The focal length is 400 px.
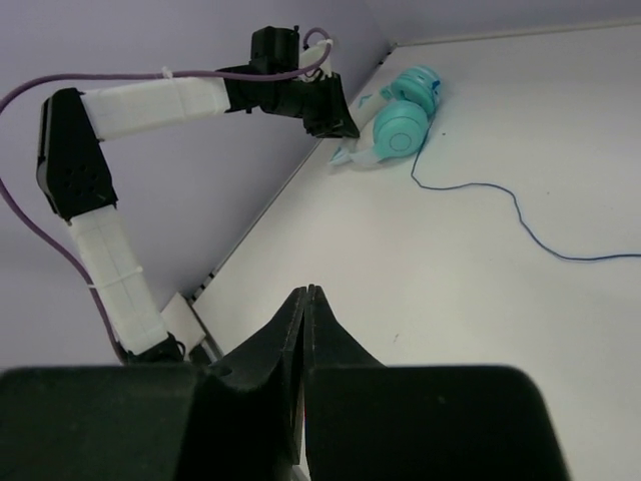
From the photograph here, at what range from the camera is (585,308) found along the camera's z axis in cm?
36.1

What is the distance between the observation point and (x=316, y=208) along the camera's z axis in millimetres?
700

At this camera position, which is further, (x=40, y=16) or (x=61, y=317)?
(x=61, y=317)

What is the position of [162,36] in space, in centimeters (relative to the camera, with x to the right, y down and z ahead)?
(-27.0, -35.0, 66.3)

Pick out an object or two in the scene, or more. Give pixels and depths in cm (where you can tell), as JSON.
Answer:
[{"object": "headphones", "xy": [401, 125], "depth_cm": 58.9}, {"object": "cord", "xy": [520, 215]}]

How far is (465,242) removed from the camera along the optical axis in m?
0.48

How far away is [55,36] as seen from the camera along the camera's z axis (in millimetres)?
592

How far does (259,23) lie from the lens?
734mm

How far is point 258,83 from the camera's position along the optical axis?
0.55m

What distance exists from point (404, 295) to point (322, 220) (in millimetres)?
233

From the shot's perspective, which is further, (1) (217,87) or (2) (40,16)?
(2) (40,16)

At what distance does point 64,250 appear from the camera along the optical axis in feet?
2.06

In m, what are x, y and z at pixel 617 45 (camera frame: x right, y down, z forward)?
(0.378, -0.254, 0.502)

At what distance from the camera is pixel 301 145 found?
869 millimetres

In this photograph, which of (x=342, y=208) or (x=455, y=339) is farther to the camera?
(x=342, y=208)

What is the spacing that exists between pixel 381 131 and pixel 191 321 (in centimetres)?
47.6

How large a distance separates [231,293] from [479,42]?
2.036 feet

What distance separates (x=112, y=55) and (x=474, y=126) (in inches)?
22.91
